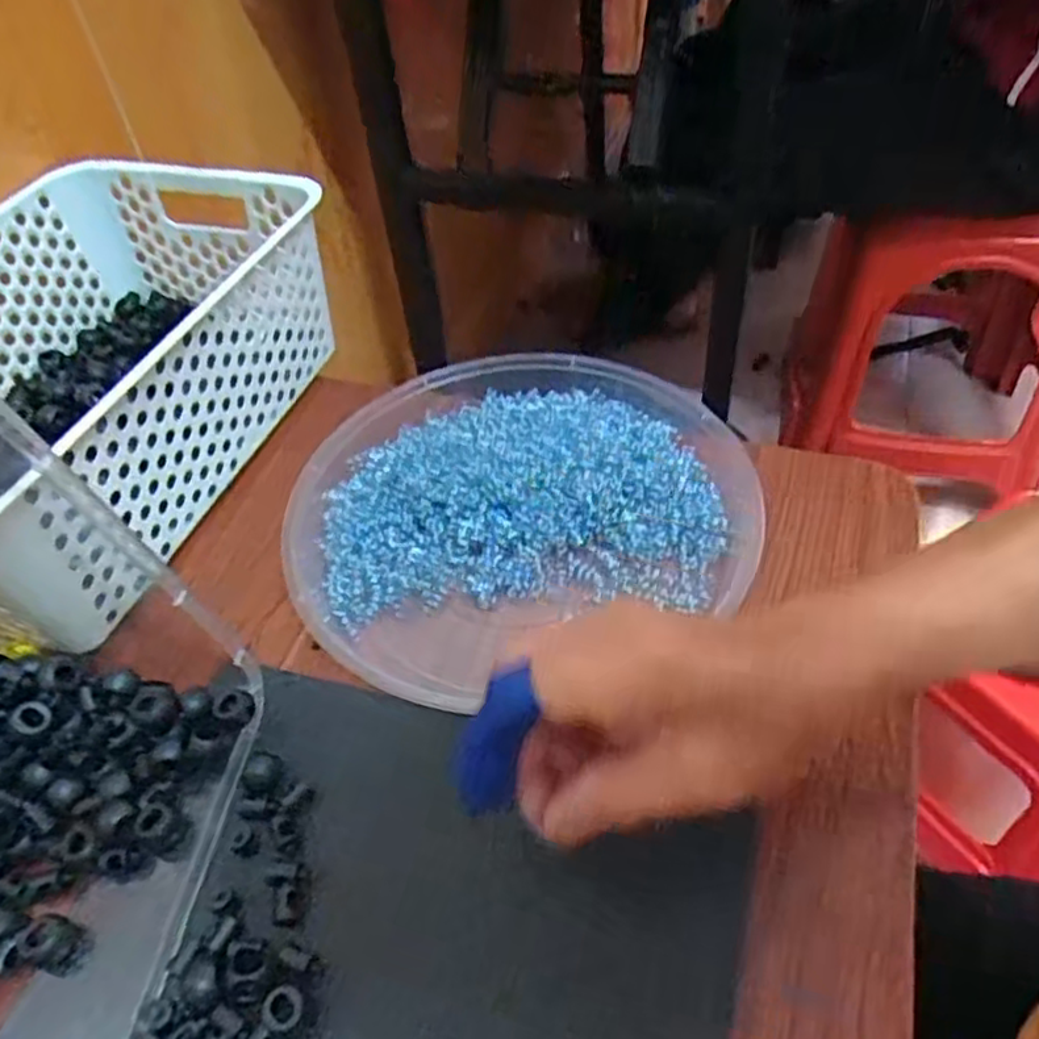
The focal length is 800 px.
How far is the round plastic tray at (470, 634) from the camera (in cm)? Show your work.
Endpoints: (282, 532), (766, 532)
Actual span ≈ 25.7 cm
Span in the image = 766 - 282 = 484 px
Depth = focal length × actual span / span in the image = 800 × 25.7 / 484 = 42.5 cm
